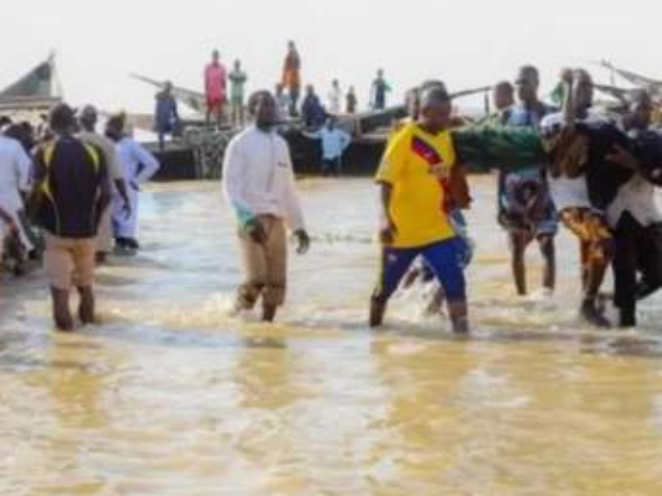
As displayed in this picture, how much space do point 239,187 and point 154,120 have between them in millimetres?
27458

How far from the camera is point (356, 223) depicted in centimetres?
1991

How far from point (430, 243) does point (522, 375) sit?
167cm

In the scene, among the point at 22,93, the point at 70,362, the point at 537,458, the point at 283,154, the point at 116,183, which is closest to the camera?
the point at 537,458

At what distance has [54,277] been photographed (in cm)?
969

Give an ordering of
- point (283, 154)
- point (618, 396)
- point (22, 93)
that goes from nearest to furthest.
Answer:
point (618, 396), point (283, 154), point (22, 93)

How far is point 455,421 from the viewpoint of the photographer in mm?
6347

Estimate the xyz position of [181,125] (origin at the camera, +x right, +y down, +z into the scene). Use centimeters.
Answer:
(-360, -295, 3716)

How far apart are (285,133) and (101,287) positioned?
21.5 metres

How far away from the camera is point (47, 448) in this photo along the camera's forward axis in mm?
5980

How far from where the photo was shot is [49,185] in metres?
9.50

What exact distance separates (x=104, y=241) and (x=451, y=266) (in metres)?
5.80

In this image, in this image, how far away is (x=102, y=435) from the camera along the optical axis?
20.5 feet

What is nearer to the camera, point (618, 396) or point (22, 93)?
point (618, 396)

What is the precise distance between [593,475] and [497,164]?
164 inches

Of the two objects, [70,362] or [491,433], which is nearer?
[491,433]

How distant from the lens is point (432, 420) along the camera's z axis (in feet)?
21.0

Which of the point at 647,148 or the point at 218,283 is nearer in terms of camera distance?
the point at 647,148

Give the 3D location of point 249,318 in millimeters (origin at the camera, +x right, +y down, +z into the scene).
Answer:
(-536, 460, 10081)

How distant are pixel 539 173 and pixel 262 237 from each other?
209 centimetres

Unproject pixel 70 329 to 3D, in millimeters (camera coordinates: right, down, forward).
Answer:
(-1645, 516, 9666)

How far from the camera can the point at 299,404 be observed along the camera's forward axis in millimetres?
6840

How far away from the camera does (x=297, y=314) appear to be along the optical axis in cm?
1036
